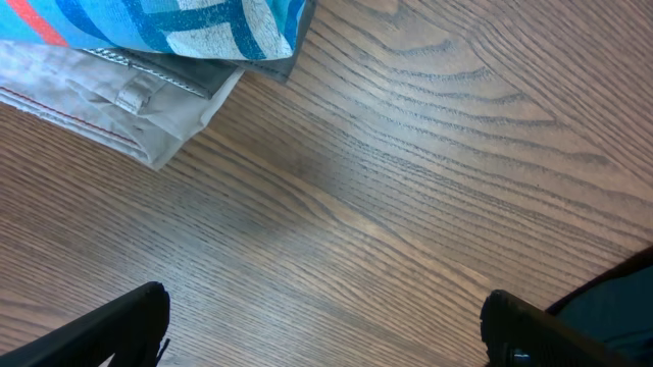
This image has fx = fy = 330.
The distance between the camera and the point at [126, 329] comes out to 7.6 cm.
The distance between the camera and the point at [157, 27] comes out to 11.5 cm.
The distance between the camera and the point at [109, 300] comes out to 22.5 cm.
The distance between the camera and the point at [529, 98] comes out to 21.7 cm.
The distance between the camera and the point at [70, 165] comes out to 20.0 cm.
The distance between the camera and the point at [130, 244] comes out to 21.7 cm.
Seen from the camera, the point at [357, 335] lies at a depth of 25.2 cm.
